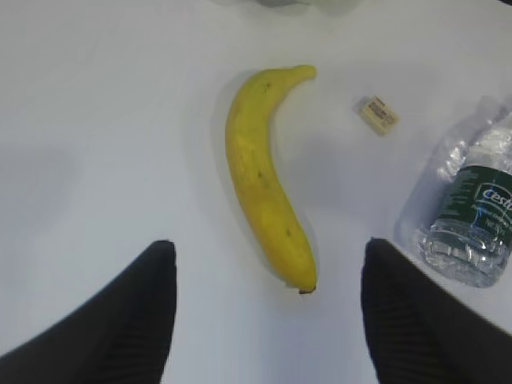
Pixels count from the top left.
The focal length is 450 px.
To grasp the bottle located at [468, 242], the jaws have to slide right.
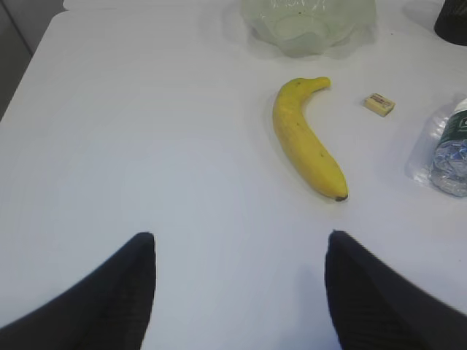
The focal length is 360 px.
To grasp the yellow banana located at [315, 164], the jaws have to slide right.
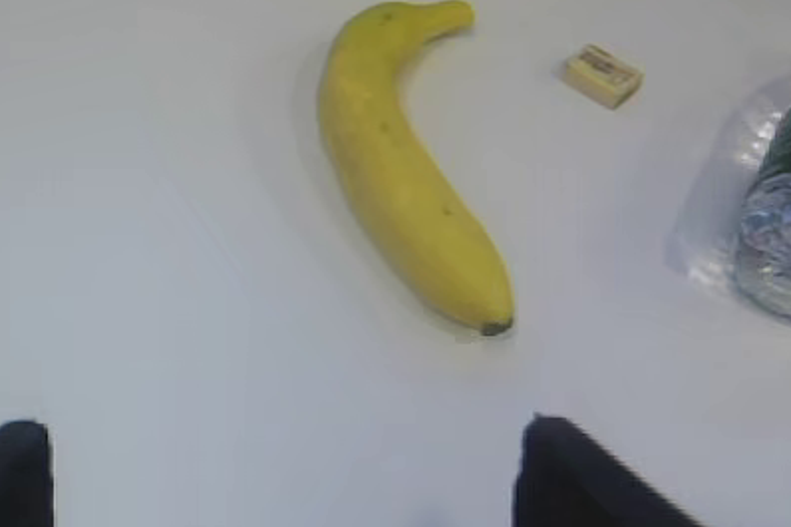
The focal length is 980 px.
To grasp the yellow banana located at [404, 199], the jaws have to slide right.
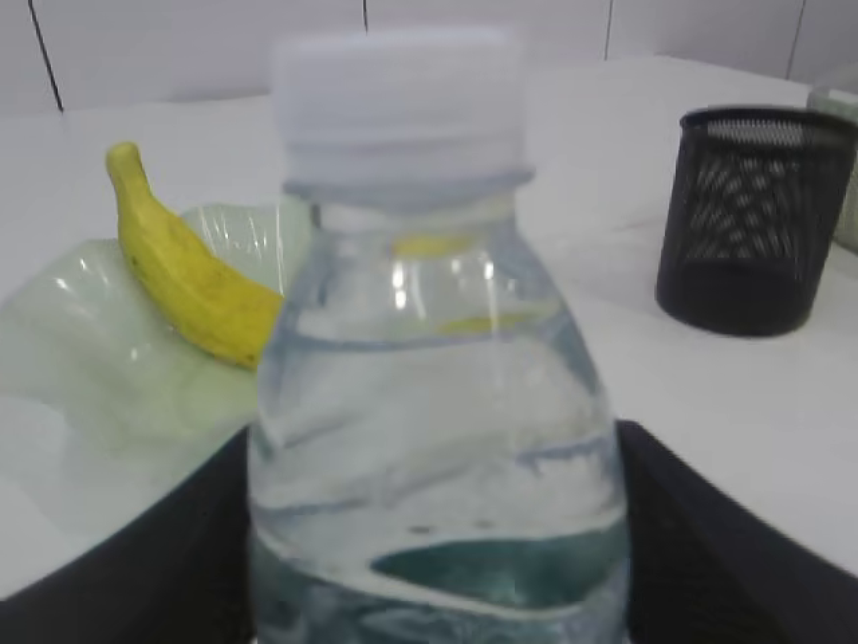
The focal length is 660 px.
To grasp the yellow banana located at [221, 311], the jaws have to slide left.
